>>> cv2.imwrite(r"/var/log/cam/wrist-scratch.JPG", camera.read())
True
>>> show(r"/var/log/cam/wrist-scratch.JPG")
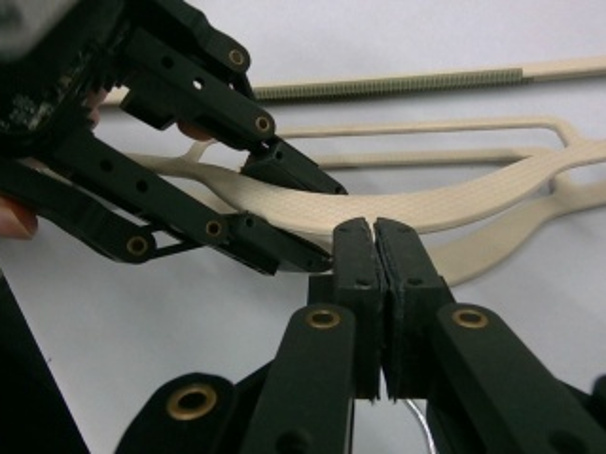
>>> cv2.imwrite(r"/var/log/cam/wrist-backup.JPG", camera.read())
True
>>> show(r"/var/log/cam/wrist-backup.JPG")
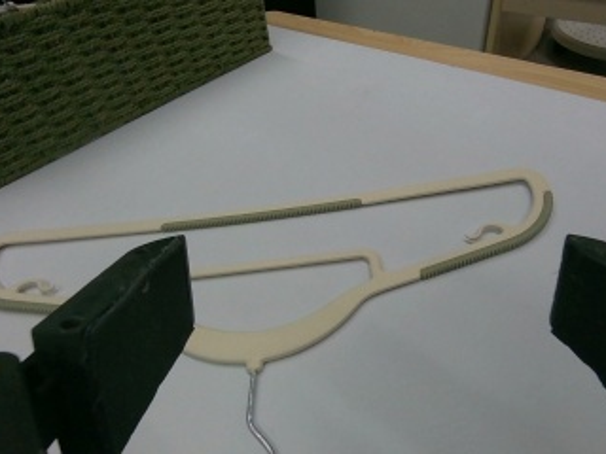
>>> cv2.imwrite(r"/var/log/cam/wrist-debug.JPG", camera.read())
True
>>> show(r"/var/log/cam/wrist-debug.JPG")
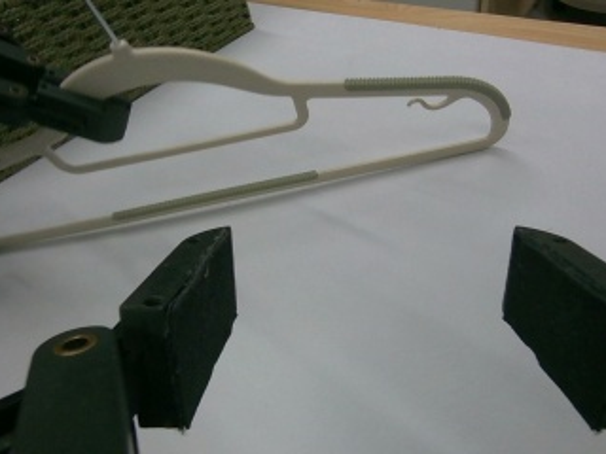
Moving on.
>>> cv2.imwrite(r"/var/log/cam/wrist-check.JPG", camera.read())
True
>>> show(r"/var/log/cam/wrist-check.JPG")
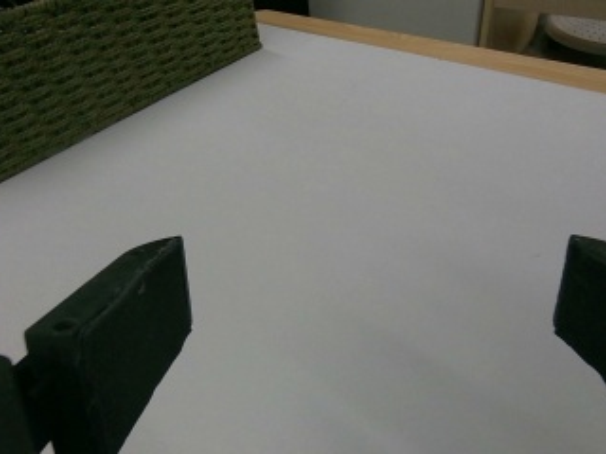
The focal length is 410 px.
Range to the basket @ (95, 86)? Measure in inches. 16.2 in
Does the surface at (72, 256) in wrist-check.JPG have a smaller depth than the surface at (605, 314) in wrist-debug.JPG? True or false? False
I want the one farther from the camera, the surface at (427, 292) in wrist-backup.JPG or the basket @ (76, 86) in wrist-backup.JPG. The basket @ (76, 86) in wrist-backup.JPG
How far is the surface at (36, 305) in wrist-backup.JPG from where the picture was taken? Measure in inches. 10.7 in
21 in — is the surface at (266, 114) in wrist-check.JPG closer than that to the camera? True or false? True
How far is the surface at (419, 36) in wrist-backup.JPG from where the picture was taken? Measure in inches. 60.3 in
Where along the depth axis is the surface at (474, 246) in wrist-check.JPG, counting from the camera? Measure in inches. 9.9 in
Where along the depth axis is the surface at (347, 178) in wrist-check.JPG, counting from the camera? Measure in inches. 12.6 in
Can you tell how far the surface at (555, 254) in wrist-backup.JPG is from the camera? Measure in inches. 9.5 in
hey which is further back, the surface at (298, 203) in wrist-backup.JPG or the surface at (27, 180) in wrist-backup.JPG The surface at (27, 180) in wrist-backup.JPG
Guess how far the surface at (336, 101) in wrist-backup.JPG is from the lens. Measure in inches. 16.4 in
